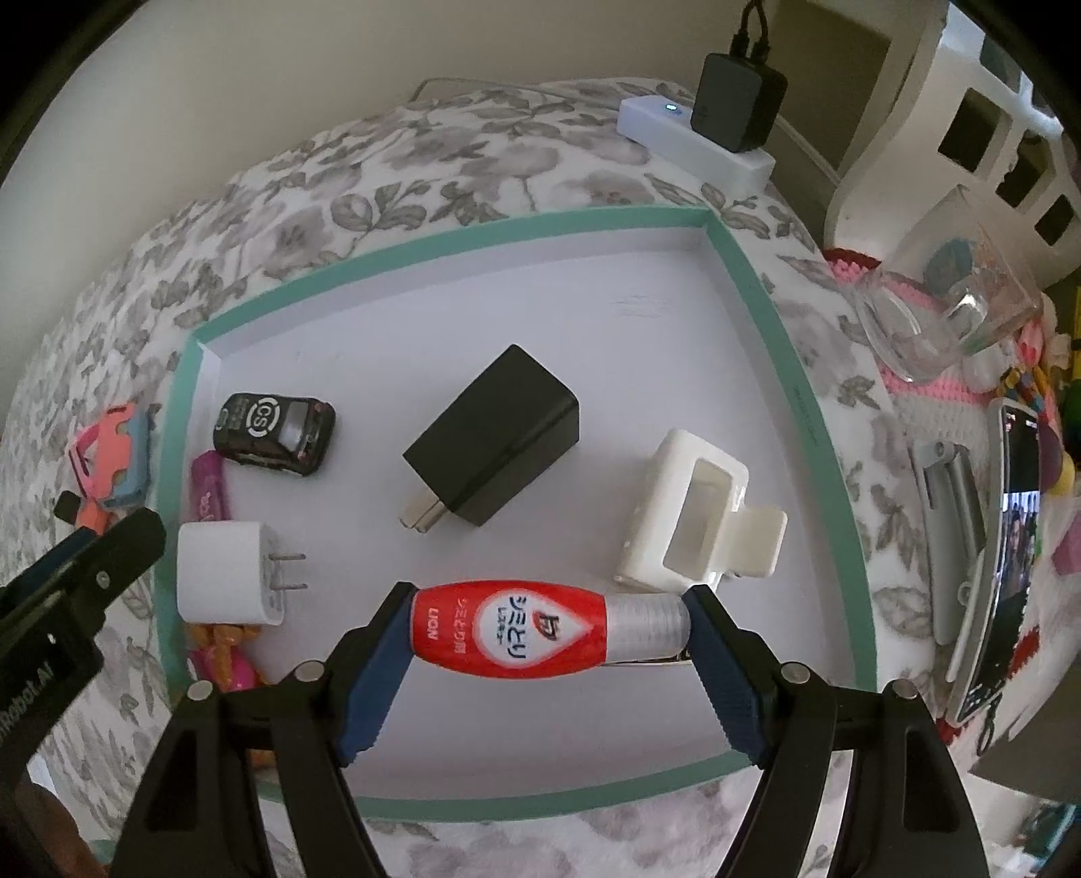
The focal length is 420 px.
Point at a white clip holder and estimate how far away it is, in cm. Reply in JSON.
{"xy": [741, 541], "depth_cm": 12.5}
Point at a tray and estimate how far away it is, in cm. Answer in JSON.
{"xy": [643, 306], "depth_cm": 17.8}
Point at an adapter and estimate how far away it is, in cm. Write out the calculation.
Location: (512, 422)
Edges: (409, 527), (556, 379)
Size in pixels = √((556 - 409)² + (527 - 379)²) = 209 px
Physical size ≈ 6.6 cm
Depth = focal length · physical size / size in pixels = 420 · 6.6 / 209 = 13.3 cm
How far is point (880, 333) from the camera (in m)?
0.181
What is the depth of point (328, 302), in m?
0.179
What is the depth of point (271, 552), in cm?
14.2
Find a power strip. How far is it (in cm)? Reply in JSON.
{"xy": [711, 159], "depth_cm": 19.7}
